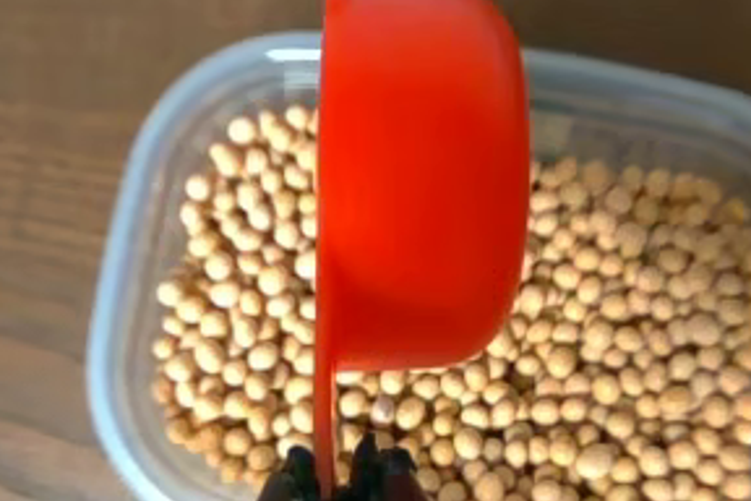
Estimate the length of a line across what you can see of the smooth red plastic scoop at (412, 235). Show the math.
Physical size ~ 2.6 cm
Edges: (319, 234), (522, 237)
Size in the image = sqrt((522 - 319)**2 + (237 - 234)**2) = 203 px
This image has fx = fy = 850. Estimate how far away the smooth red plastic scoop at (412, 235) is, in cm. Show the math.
Depth = focal length * physical size / size in the image = 850 * 2.6 / 203 = 10.9 cm
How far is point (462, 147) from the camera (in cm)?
10.5
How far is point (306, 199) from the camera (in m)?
0.202
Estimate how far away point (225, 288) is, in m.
0.199
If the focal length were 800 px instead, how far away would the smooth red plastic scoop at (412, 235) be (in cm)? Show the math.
Depth = focal length * physical size / size in the image = 800 * 2.6 / 203 = 10.2 cm
